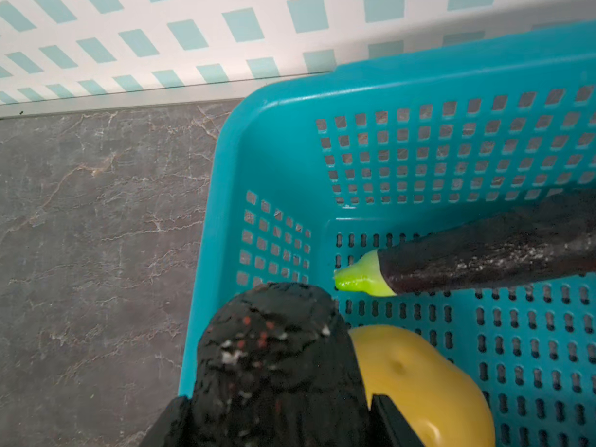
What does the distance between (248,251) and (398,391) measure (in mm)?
102

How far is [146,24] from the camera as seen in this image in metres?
0.310

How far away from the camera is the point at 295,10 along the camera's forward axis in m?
0.275

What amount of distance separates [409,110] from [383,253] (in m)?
0.082

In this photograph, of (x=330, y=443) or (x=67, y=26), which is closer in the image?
(x=330, y=443)

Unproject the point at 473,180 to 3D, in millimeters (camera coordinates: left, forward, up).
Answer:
(-104, 202, 24)

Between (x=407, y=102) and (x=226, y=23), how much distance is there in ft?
0.689

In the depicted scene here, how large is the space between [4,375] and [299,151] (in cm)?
36.3

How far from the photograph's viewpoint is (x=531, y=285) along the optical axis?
0.209 metres

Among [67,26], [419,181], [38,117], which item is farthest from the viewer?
[38,117]

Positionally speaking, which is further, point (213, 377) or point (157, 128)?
point (157, 128)

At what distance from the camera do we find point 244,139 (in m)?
0.175

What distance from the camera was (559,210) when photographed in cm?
17.8

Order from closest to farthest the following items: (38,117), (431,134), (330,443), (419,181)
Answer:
1. (330,443)
2. (431,134)
3. (419,181)
4. (38,117)

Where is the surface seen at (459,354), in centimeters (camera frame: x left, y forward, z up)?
(-10.0, 20.7, -7.7)

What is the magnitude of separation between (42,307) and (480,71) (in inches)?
16.01

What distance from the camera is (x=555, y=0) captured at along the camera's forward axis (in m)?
0.239

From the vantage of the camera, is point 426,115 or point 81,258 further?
point 81,258

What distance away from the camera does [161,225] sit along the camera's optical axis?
30.5cm

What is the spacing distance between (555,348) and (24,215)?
0.507 meters

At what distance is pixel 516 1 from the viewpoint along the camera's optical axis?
0.800 ft

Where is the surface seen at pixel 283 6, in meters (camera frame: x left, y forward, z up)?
(0.012, 0.273, 0.166)

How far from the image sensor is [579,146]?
173 mm
